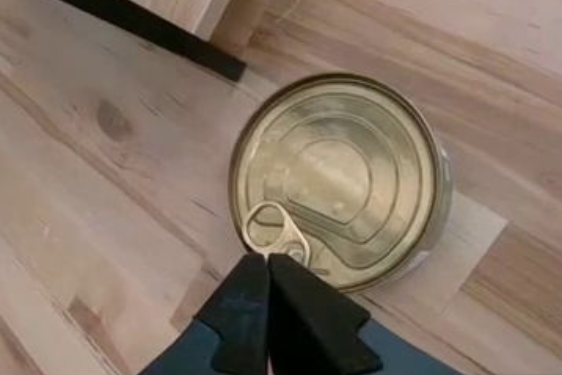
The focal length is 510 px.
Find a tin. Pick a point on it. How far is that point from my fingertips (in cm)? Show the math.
Where the fingertips would meet: pixel (272, 274), depth ≈ 10.9 cm
Tin: pixel (341, 157), depth ≈ 19.5 cm
Forward = object depth - fingertip depth = 19.5 - 10.9 = 8.6 cm
Right of the fingertips ≈ 3.5 cm
Down from the fingertips ≈ -3.0 cm
Distance = √(forward² + right² + down²) = √(8.6² + 3.5² + (-3.0)²) = 9.8 cm
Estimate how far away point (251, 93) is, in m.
0.253
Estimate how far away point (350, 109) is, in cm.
19.5
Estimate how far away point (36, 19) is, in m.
0.349
